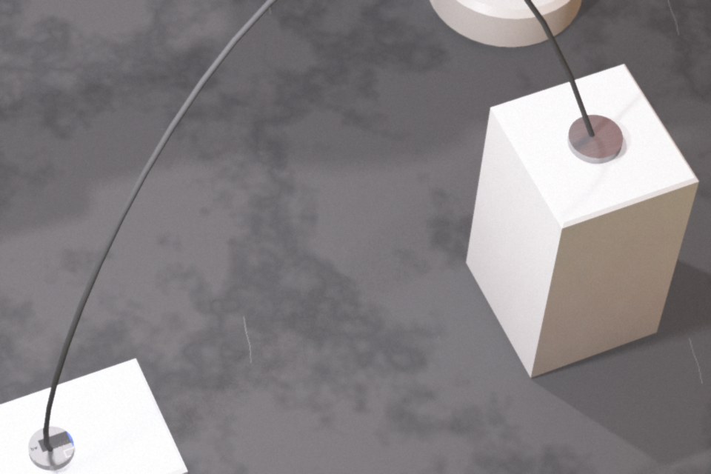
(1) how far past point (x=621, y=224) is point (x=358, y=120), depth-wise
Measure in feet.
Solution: 0.6 ft more distance.
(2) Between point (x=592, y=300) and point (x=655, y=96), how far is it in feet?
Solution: Close to 0.7 ft.
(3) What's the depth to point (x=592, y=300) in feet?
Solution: Maybe 4.4 ft.
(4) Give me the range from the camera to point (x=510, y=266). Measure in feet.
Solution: I'd estimate 4.5 ft.
